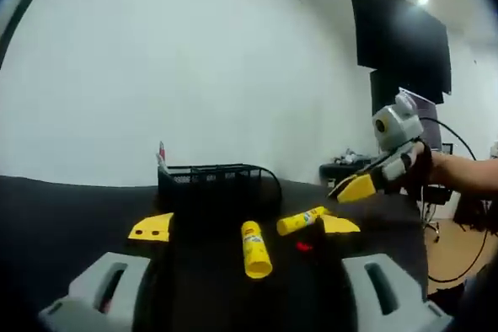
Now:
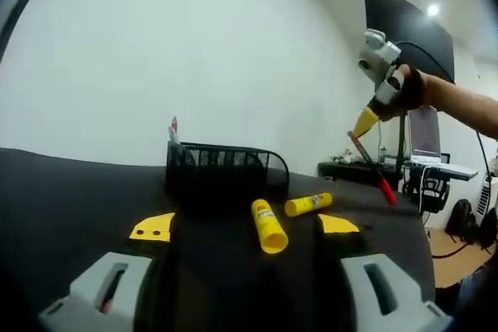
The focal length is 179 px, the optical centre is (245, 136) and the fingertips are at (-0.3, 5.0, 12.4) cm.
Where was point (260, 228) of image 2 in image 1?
[246, 254]
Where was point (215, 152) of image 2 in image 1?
[205, 176]
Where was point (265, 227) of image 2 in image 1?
[250, 254]
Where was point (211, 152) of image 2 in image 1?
[201, 175]
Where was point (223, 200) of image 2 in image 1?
[216, 220]
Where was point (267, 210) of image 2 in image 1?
[254, 233]
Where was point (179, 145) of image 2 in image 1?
[167, 172]
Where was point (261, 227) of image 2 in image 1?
[246, 253]
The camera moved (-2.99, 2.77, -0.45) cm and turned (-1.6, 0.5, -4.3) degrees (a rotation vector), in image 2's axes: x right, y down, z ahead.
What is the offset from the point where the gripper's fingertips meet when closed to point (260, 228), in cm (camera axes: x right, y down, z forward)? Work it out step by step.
In image 1: (246, 254)
Lens distortion: too large to triangulate
Depth by eye ≈ 19.0 cm
Right of the camera ≈ 1.8 cm
Down from the camera ≈ 10.8 cm
From the fingertips = (right, down, depth) - fingertips = (1.8, 10.8, 19.0) - (-0.3, 5.0, 12.4) = (2.1, 5.8, 6.6) cm
Would the fingertips close on that exact spot? no
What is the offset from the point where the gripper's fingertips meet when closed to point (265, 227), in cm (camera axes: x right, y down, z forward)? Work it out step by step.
In image 1: (250, 254)
Lens distortion: too large to triangulate
Depth by eye ≈ 18.6 cm
Right of the camera ≈ 2.3 cm
Down from the camera ≈ 10.4 cm
From the fingertips = (right, down, depth) - fingertips = (2.3, 10.4, 18.6) - (-0.3, 5.0, 12.4) = (2.6, 5.4, 6.2) cm
Would the fingertips close on that exact spot? no
